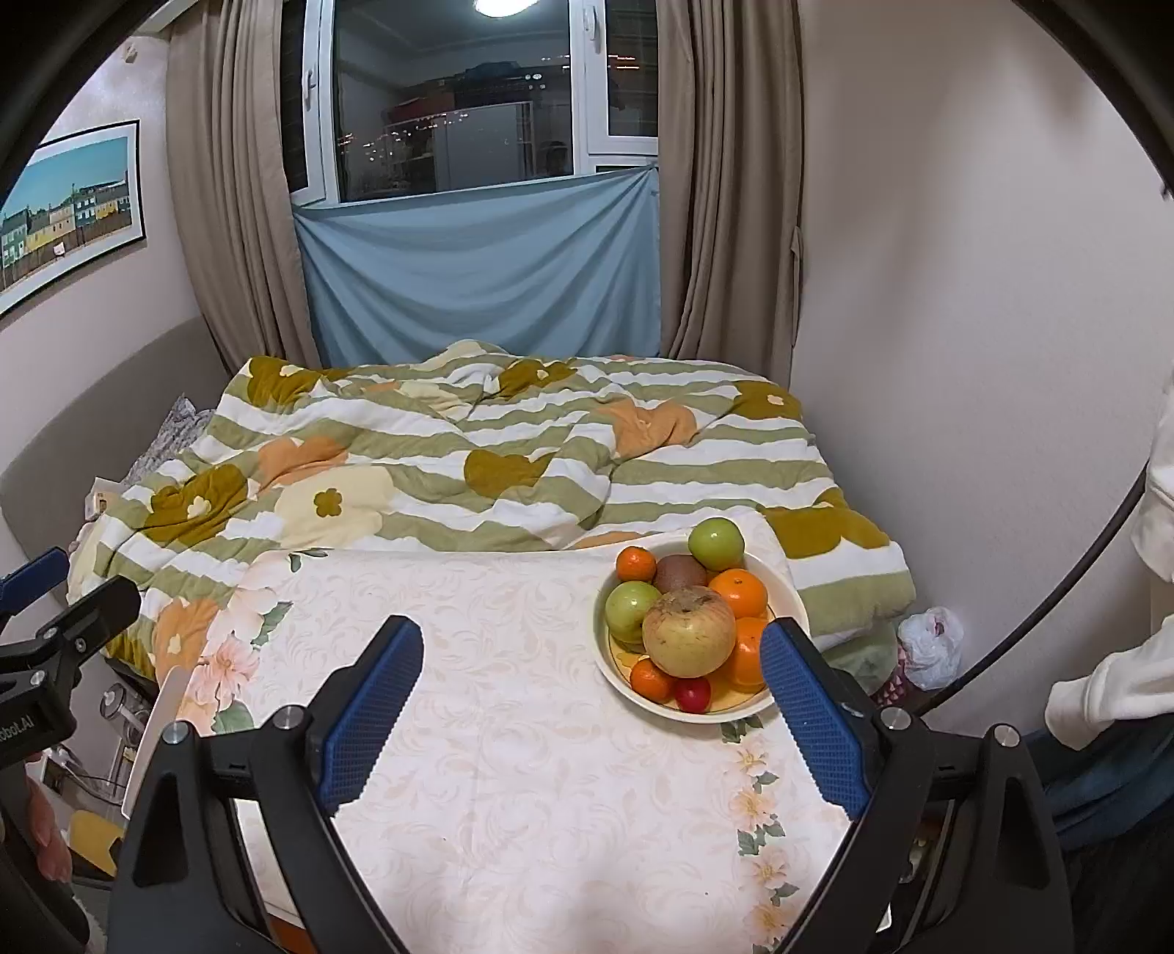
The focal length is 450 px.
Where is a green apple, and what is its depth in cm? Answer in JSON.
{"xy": [715, 541], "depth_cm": 40.4}
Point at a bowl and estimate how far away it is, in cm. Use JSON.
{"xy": [613, 660], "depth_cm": 37.5}
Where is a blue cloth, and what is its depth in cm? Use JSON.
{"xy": [548, 266], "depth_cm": 140.4}
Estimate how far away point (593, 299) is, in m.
1.48
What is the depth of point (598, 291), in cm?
146.5
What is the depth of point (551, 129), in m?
1.11
